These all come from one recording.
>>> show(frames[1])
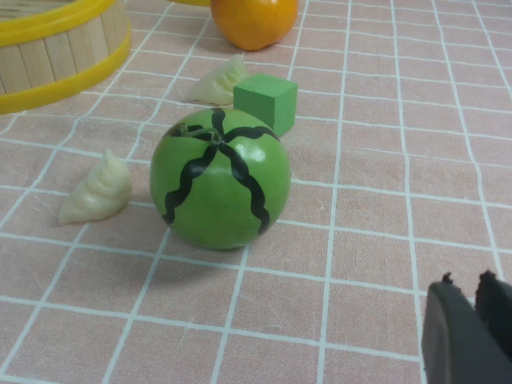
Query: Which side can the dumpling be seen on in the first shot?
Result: Left
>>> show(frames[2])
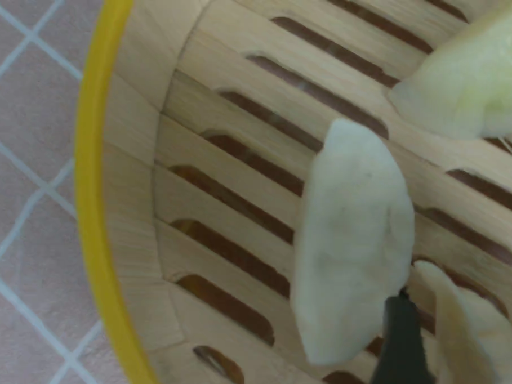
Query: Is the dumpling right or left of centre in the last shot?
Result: Right
